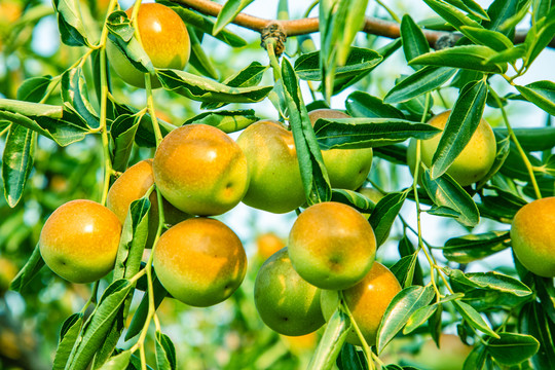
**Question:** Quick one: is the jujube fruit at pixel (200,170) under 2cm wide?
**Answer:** No.

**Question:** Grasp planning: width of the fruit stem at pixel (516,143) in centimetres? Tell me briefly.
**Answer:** 0.2cm, roughly.

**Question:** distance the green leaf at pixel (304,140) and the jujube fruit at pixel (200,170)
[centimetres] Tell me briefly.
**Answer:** Roughly 4.3cm.

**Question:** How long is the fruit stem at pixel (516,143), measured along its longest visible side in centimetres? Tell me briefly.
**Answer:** around 5.5cm

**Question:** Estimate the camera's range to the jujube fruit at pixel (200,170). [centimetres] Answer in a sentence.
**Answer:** I'd say 32.6cm.

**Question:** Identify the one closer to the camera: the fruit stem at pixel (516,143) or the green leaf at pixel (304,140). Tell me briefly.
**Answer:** Should be the green leaf.

